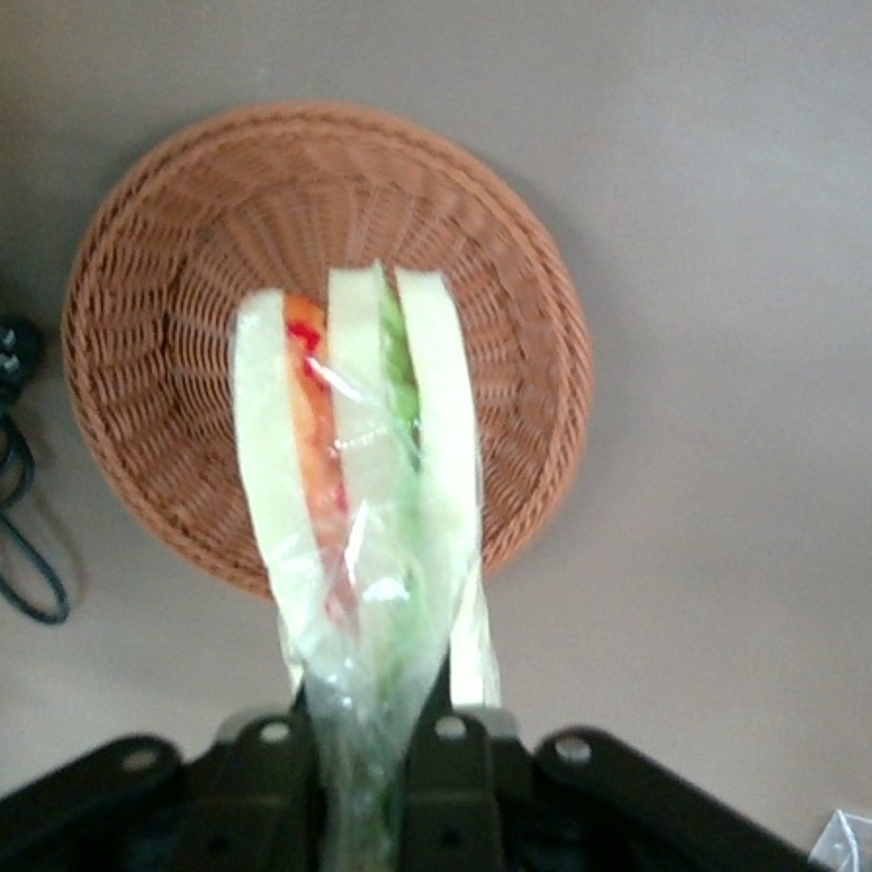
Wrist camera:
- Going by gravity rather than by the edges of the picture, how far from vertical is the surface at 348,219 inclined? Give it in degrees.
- Roughly 88 degrees.
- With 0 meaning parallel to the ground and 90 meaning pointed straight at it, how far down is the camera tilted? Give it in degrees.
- Roughly 68 degrees.
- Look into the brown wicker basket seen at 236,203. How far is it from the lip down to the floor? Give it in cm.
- Roughly 4 centimeters.
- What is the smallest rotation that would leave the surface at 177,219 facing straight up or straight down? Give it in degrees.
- Roughly 57 degrees.
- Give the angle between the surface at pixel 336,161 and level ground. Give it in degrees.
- Roughly 55 degrees.
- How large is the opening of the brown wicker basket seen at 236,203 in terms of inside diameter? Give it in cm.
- Roughly 26 centimeters.
